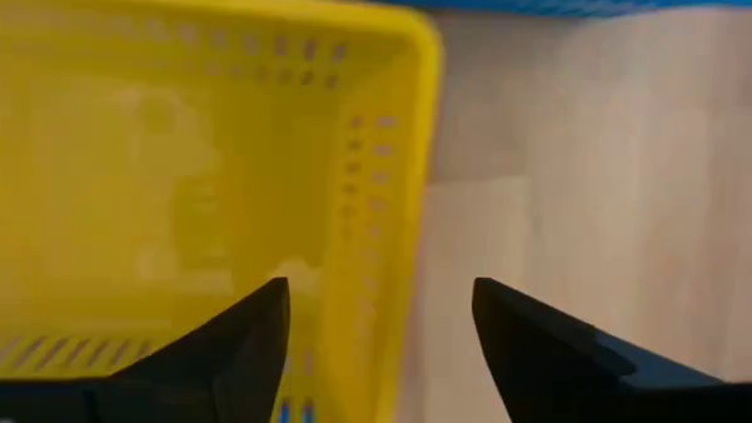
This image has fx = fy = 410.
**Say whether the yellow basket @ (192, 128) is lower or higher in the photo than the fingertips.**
Higher.

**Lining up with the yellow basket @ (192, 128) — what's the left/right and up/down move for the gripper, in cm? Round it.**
Left: 6 cm; up: 4 cm.

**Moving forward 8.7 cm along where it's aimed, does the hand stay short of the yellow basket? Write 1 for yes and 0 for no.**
0

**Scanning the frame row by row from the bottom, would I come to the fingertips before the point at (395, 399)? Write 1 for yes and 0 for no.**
0.

